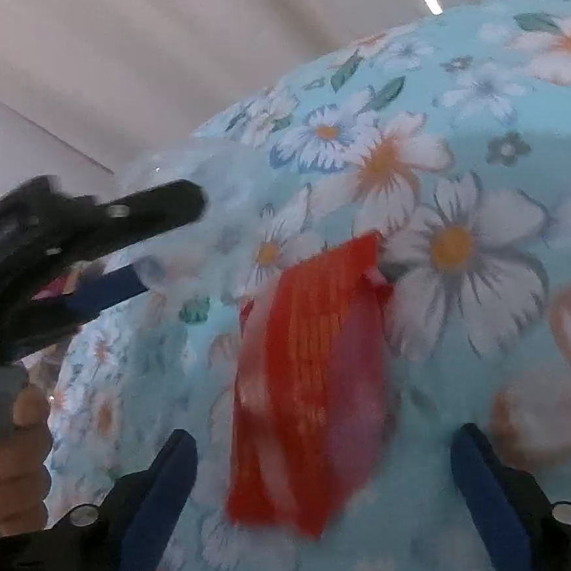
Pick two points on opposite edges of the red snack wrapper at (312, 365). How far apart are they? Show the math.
Real size ~ 10.4 cm
Edge pixels: (300, 535), (320, 253)
Size in the image = sqrt((320 - 300)**2 + (535 - 253)**2) = 283 px
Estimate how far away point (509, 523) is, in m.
0.08
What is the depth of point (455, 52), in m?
0.18
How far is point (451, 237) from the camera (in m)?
0.14
